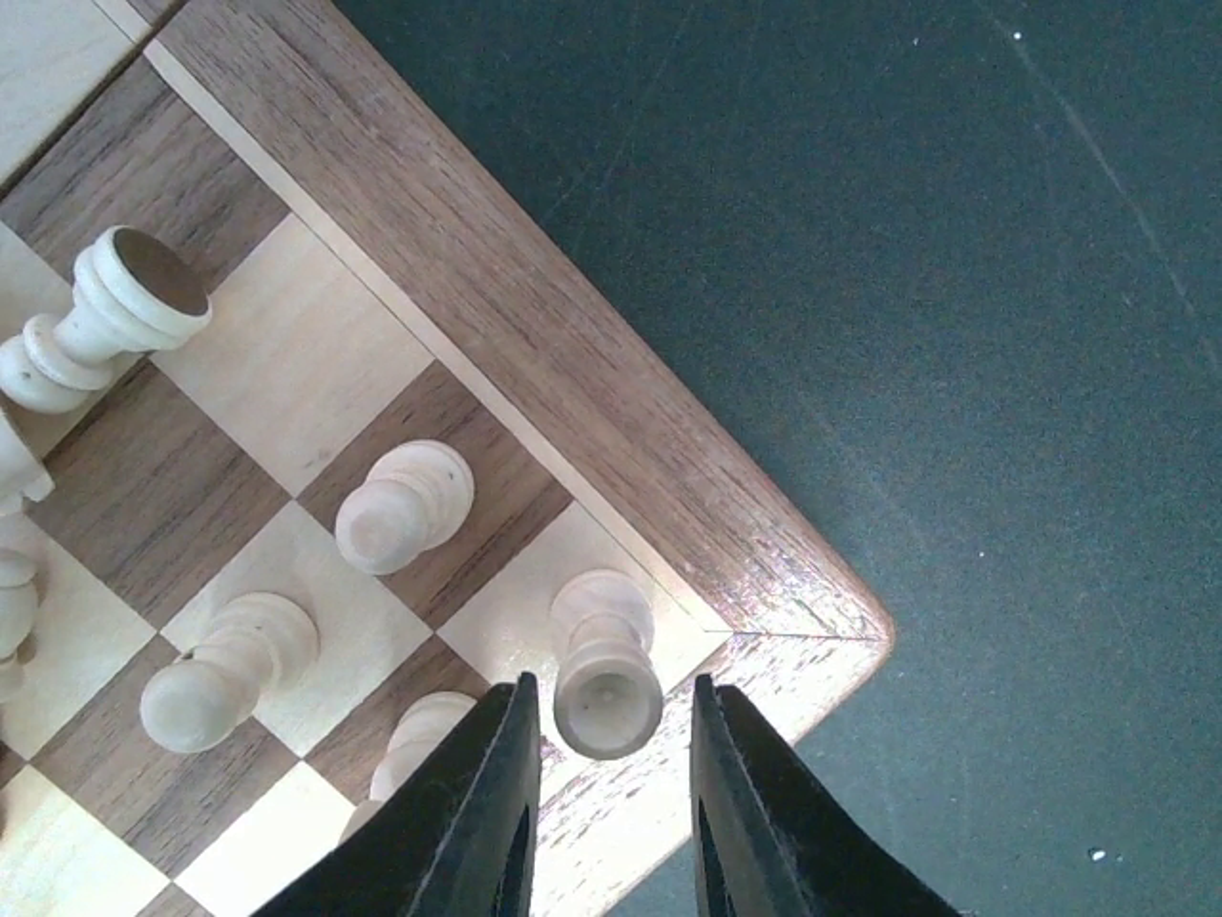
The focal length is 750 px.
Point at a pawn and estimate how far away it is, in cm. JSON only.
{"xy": [260, 644], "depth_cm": 10.5}
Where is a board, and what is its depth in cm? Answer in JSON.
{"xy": [396, 306], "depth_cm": 10.9}
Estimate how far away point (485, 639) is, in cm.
11.8
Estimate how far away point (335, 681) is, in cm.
11.8
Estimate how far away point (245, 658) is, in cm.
9.9
